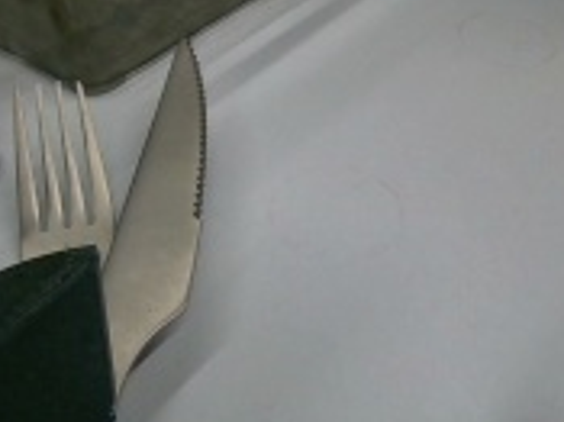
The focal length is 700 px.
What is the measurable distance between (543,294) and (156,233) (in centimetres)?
10.3

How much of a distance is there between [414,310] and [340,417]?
36 millimetres

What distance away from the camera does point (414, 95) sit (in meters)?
0.246

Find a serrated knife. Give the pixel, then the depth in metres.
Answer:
[162, 211], 0.183 metres

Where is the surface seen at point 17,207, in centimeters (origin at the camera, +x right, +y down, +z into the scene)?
(-7.2, -0.1, 20.7)

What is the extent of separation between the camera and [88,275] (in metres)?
0.081

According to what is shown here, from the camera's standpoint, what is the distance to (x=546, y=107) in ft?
0.796

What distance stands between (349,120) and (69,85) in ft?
0.303

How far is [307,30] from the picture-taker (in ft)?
0.894

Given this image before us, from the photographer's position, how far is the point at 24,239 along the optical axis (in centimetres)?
19.5

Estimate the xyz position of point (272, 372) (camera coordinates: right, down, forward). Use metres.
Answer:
(-0.002, 0.039, 0.169)

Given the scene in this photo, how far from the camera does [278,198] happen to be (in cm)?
21.0

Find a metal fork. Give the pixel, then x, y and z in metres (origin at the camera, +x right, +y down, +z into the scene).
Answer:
(59, 162), at (-0.065, -0.014, 0.219)

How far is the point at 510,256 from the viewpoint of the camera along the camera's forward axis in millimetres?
194

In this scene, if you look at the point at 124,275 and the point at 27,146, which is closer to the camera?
the point at 124,275

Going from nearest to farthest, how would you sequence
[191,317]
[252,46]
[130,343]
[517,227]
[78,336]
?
[78,336] → [130,343] → [191,317] → [517,227] → [252,46]

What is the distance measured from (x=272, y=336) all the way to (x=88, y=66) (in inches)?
4.46

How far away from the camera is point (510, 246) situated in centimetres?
19.7

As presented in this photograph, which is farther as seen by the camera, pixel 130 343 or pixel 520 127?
pixel 520 127
